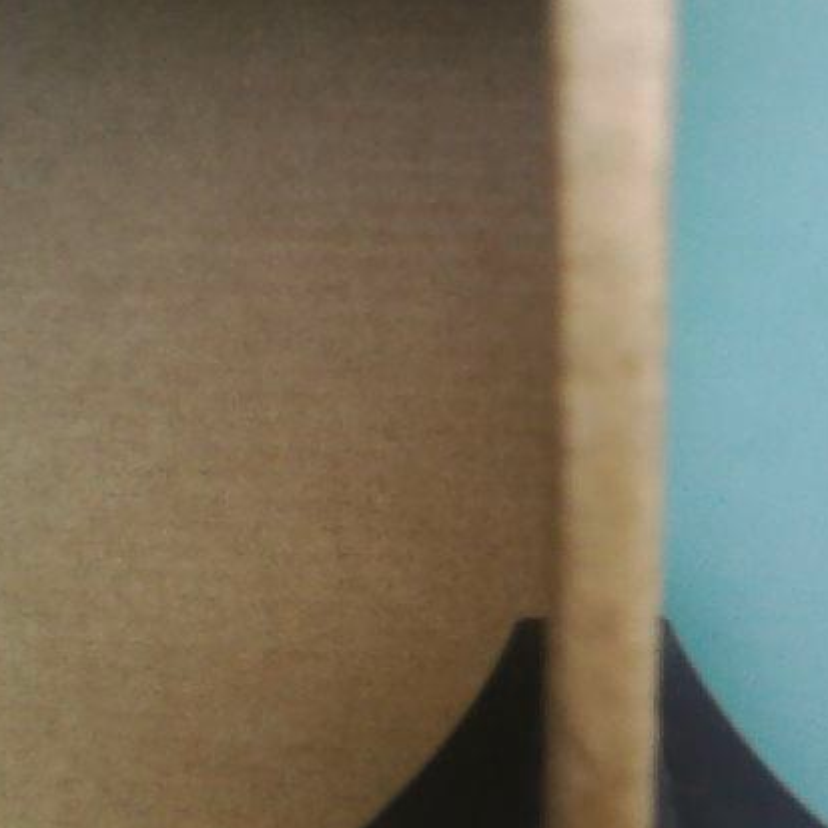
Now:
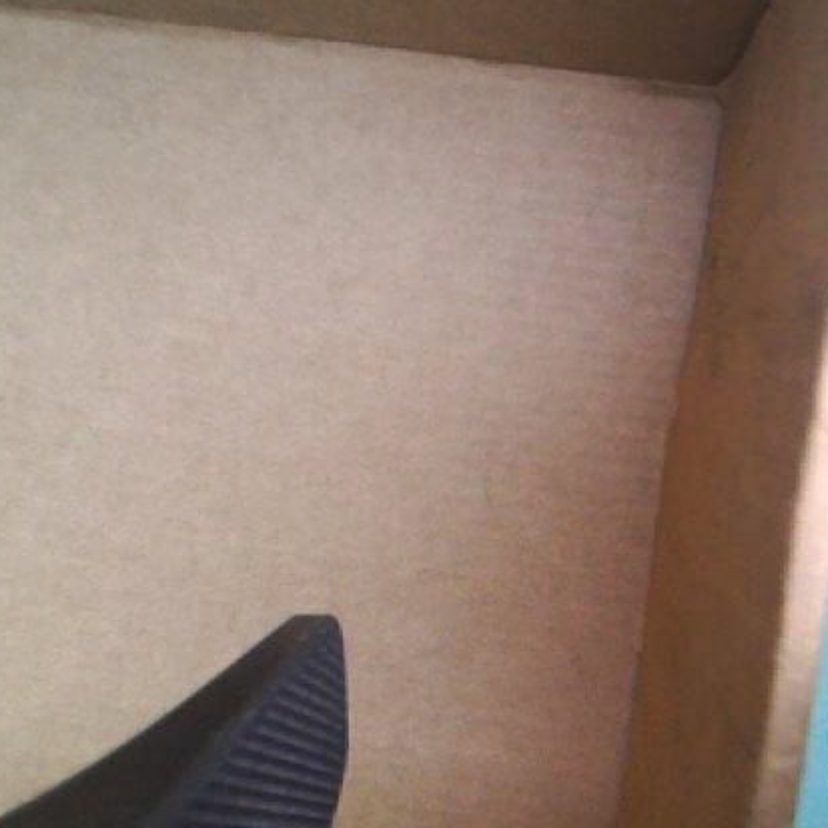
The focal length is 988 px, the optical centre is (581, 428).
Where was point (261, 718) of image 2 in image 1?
on the gripper
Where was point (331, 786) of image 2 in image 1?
on the gripper
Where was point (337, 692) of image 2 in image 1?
on the gripper
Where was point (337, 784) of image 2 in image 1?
on the gripper
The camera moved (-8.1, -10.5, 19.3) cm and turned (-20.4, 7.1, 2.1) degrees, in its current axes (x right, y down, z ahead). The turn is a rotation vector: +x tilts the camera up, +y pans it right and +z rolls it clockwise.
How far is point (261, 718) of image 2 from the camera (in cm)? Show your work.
Match in image 1: it moves with the camera, so can't triangulate
Depth by eye ~ 9.4 cm
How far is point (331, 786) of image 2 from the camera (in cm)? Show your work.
Match in image 1: it moves with the camera, so can't triangulate
Depth by eye ~ 11.5 cm
